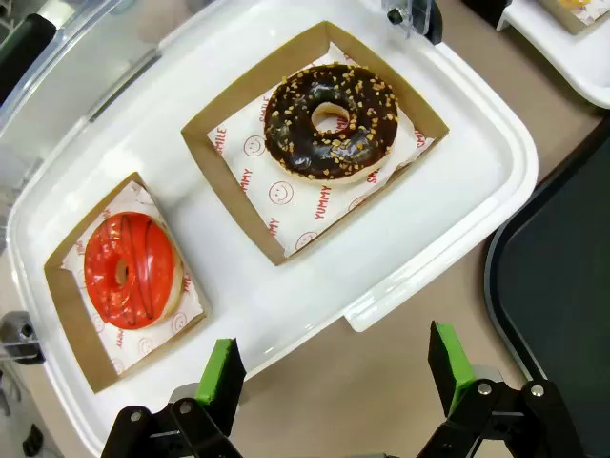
Do you know how wide the chocolate donut seen at [341, 156] is?
(A) 75.7 cm
(B) 37.0 cm
(C) 8.9 cm
(D) 18.1 cm
-> (C)
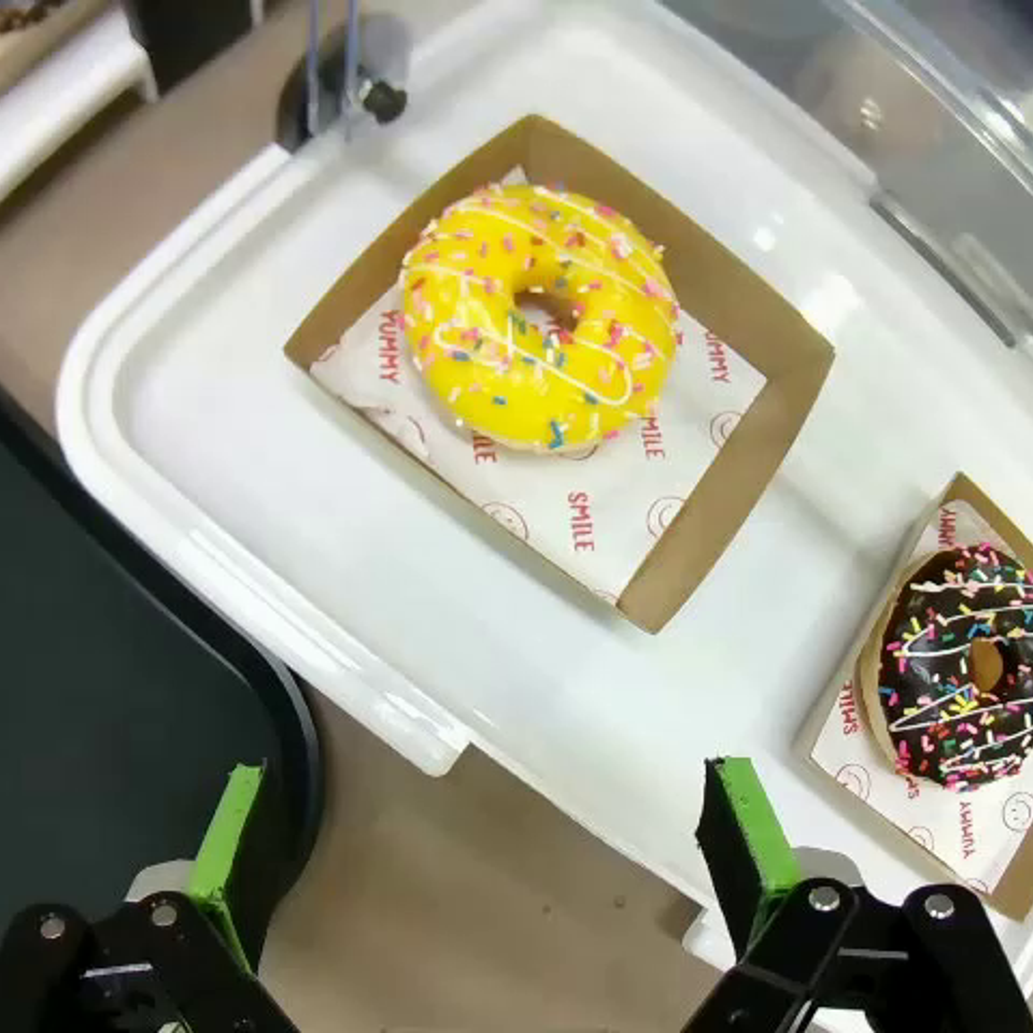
Do you know how wide the yellow donut seen at [539, 388] is?
(A) 5.3 cm
(B) 3.3 cm
(C) 8.4 cm
-> (C)
